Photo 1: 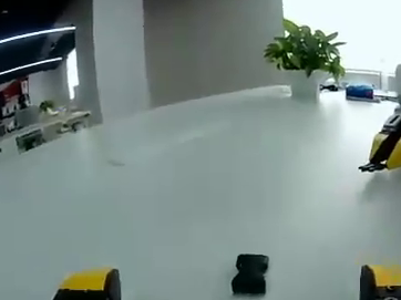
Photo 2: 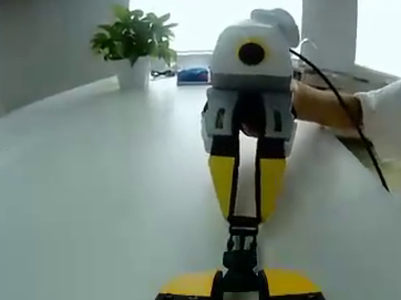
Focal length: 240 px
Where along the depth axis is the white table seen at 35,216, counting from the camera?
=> 0.6 feet
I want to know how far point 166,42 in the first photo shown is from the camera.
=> 10.8 feet
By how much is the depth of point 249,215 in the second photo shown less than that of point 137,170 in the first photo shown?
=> 0.5 feet
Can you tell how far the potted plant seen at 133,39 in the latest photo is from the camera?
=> 2.7 feet
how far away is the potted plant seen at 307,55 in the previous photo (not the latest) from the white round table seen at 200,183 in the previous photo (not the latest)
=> 2.9 feet
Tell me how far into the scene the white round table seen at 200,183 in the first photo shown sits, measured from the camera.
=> 0.9 feet
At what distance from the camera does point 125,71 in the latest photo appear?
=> 2.9 feet
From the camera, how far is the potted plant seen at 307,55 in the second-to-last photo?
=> 2.9 feet
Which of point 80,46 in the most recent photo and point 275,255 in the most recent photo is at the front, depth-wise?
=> point 275,255 in the most recent photo
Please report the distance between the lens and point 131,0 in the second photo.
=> 6.7 feet
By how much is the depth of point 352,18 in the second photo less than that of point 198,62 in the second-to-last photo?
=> 4.2 feet
